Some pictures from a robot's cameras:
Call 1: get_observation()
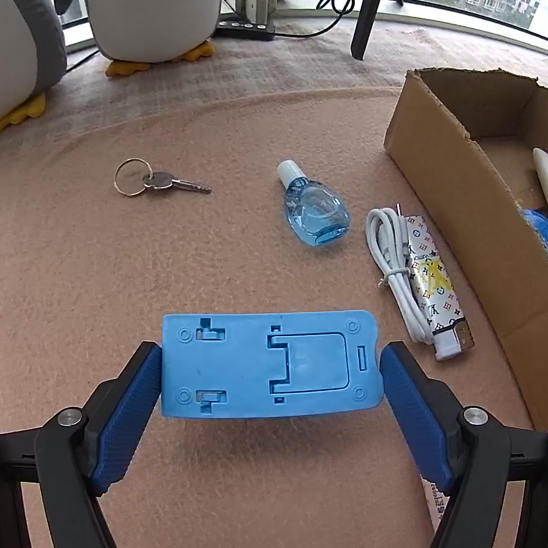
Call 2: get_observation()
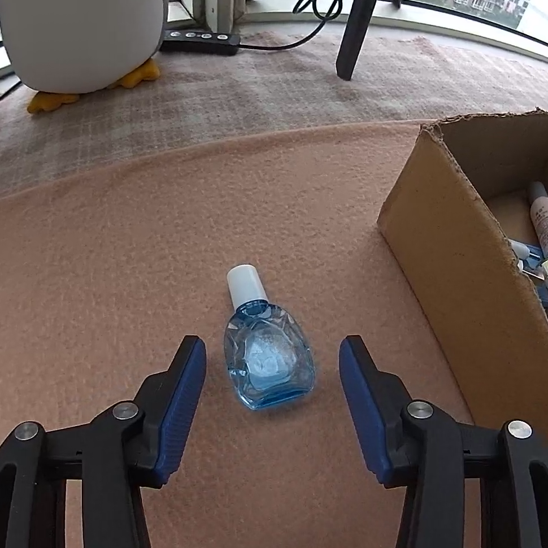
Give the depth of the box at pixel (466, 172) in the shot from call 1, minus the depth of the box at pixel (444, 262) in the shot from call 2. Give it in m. 0.030 metres
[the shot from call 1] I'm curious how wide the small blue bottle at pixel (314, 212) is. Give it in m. 0.027 metres
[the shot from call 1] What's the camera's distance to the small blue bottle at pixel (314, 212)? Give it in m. 0.173 metres
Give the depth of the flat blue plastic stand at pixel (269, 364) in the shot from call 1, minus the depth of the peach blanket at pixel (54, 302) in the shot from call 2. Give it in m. -0.022 metres
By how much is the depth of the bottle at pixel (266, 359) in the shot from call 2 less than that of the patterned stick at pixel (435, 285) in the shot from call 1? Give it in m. 0.047 metres
